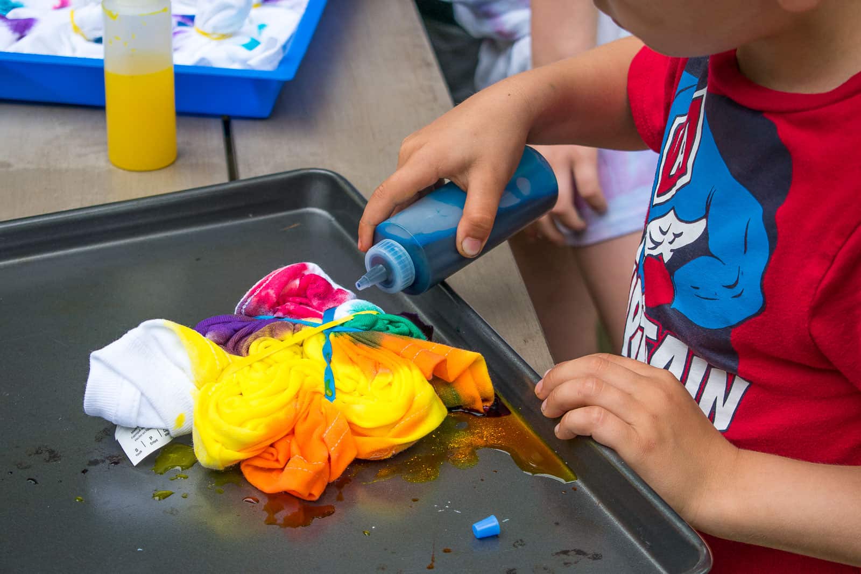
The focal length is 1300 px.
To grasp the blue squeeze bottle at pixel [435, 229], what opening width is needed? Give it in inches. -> 1.9 in
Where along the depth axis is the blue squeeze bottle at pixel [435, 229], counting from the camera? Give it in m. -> 0.800 m
